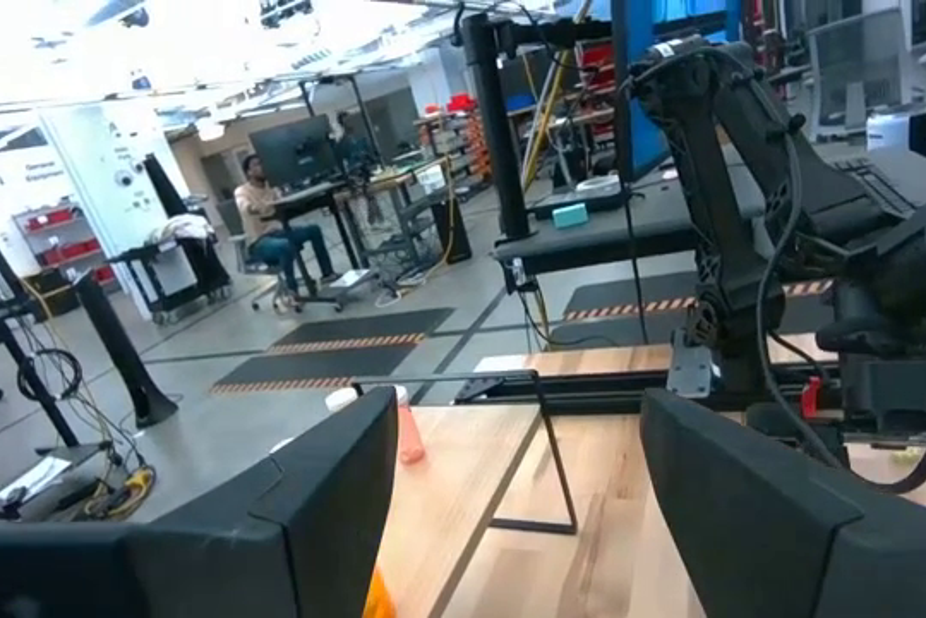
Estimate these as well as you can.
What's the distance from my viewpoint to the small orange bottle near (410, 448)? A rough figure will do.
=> About 467 millimetres.
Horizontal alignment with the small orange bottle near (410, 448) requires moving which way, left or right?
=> Left.
